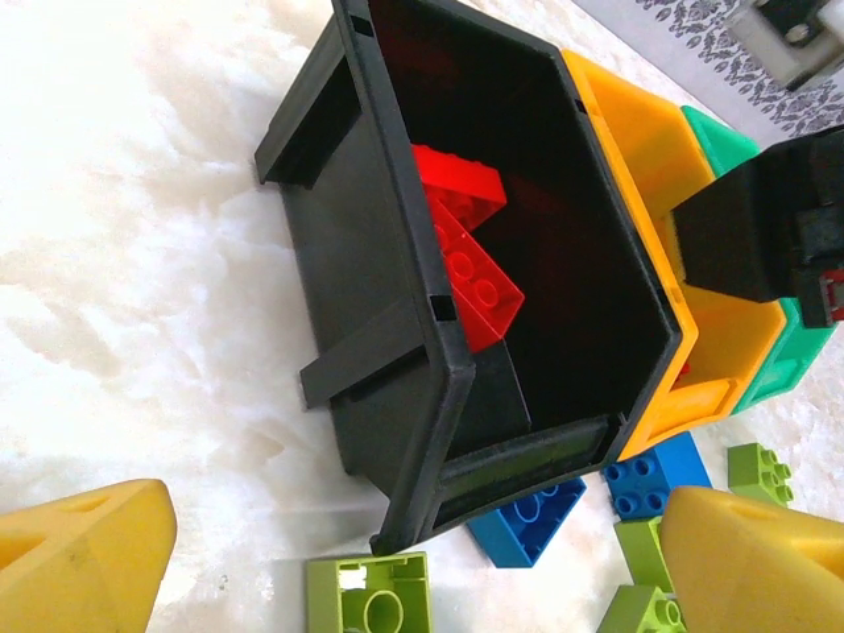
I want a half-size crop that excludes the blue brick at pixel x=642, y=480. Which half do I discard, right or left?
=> Right
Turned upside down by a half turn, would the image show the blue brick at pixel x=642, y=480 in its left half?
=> Yes
